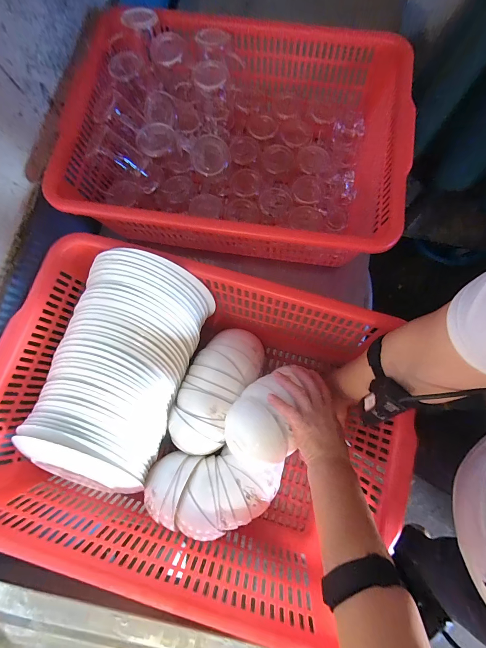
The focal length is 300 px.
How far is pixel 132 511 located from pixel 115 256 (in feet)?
1.369

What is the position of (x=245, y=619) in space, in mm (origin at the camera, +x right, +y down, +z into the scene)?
(6, 362, 368)

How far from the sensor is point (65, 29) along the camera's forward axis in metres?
0.572

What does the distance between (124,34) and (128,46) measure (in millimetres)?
17

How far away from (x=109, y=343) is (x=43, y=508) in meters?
0.268

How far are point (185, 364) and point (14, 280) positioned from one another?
326 millimetres

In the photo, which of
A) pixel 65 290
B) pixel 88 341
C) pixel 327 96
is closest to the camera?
pixel 88 341

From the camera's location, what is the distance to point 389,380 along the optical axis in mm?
348

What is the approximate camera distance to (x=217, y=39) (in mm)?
573

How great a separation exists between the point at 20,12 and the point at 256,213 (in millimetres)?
463

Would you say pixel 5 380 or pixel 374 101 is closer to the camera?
pixel 5 380

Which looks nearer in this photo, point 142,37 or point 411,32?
point 142,37

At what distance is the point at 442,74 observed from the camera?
0.686 metres

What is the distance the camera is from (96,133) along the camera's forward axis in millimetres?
564

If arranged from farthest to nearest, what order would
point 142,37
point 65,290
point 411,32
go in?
point 411,32
point 142,37
point 65,290

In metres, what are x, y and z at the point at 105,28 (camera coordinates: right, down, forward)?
(-0.263, -0.571, 0.606)

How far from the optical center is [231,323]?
612 millimetres

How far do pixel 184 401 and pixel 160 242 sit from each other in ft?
1.116

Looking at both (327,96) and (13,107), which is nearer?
(13,107)

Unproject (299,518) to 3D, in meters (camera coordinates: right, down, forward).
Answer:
(0.108, 0.358, 0.550)

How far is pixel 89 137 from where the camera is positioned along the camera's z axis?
56.4cm

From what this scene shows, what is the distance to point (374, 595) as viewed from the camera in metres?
0.269

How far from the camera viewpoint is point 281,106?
668mm
